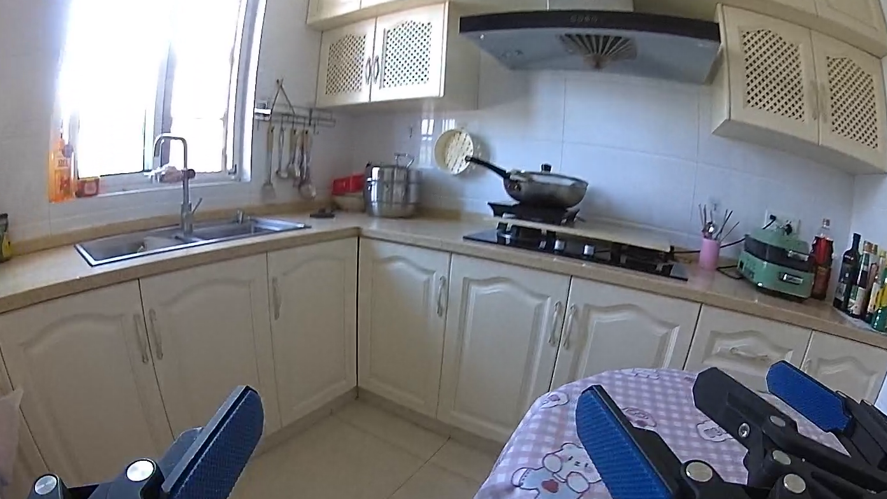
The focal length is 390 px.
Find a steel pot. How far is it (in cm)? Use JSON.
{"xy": [392, 193], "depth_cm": 175.8}
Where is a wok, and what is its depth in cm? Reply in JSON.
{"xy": [542, 186], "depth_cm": 129.6}
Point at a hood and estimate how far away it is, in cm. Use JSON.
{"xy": [590, 43], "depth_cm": 111.1}
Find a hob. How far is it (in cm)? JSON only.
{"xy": [578, 246], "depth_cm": 120.1}
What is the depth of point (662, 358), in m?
0.98
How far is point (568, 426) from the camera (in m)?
0.48
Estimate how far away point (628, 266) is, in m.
1.09
